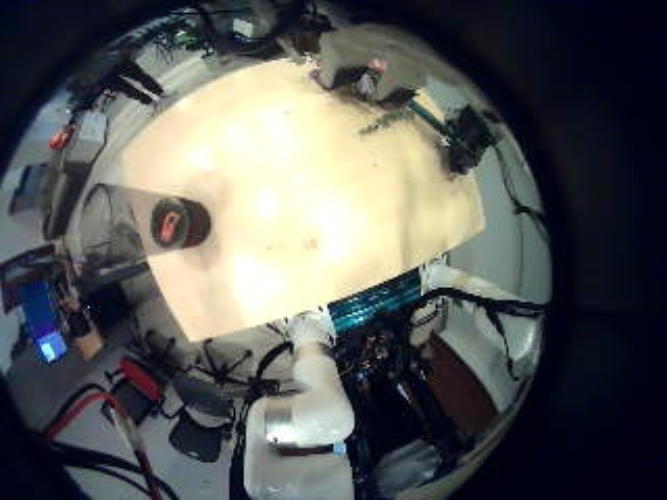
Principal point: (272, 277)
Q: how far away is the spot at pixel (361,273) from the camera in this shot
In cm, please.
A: I'd say 35.4 cm.
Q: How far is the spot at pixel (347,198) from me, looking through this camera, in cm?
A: The spot at pixel (347,198) sits about 31.3 cm away.
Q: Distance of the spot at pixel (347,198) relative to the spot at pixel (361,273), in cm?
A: Around 18.4 cm.
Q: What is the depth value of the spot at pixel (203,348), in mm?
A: Around 1306 mm.
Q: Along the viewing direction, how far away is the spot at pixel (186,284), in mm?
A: That's 414 mm.
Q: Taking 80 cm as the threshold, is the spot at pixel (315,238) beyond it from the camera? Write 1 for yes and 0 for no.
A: 0
